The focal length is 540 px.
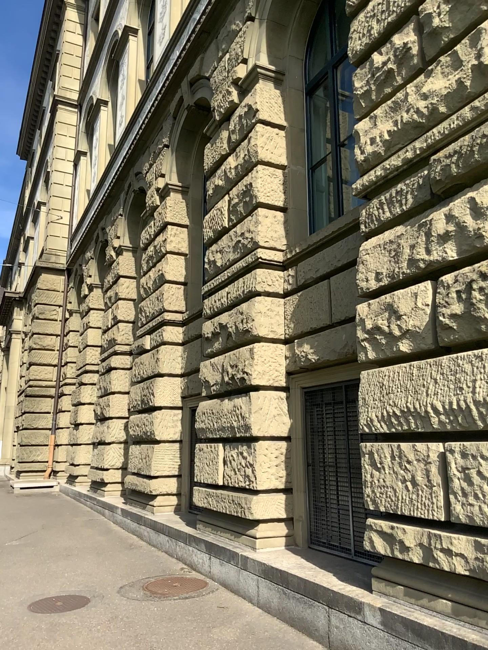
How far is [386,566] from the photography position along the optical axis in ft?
11.6

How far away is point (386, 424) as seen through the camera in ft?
12.0

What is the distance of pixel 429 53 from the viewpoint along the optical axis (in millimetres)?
3758

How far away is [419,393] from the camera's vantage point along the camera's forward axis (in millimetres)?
3408

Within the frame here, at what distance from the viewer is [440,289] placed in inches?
132

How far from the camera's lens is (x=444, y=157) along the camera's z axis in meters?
3.53

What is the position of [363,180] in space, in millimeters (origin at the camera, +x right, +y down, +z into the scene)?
(946, -1083, 4258)

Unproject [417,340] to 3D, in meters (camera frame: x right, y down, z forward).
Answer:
(1.12, 0.14, 3.49)

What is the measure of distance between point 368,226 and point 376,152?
56 cm

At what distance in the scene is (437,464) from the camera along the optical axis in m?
3.21

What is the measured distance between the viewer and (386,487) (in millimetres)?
3604

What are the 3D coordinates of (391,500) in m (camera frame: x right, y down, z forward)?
(0.98, 1.20, 3.56)

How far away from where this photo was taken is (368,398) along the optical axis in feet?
12.6

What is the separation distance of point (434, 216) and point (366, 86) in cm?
146
